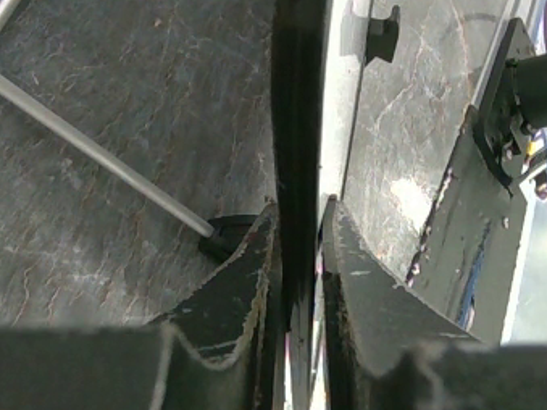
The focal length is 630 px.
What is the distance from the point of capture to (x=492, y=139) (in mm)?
473

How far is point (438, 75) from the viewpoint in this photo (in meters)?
0.441

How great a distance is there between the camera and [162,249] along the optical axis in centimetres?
23.1

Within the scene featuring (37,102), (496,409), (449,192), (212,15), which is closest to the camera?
(496,409)

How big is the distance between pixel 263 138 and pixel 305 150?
195mm

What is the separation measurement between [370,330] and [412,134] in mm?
324

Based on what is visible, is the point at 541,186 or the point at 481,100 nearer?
the point at 481,100

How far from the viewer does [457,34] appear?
482mm

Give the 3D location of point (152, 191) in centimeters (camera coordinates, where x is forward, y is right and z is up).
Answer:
(22.9, -4.3, 0.5)

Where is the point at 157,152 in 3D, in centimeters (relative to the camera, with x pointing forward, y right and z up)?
(23.4, -4.2, 2.0)

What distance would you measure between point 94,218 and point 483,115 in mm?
352

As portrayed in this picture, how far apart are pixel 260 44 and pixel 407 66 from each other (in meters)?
0.150

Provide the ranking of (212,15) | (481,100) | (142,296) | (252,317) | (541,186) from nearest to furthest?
1. (252,317)
2. (142,296)
3. (212,15)
4. (481,100)
5. (541,186)

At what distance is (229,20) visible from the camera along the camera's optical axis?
0.902 ft

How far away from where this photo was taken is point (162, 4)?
245mm

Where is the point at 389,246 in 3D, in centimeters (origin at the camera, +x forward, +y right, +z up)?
(35.6, 6.5, -2.3)

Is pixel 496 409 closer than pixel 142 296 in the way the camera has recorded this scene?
Yes

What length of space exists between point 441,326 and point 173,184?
0.537 ft

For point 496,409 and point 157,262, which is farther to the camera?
point 157,262

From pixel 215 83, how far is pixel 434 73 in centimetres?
22.7

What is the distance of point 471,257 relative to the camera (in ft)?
1.422

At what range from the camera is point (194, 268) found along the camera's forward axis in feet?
0.795

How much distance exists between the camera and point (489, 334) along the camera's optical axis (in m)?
0.431
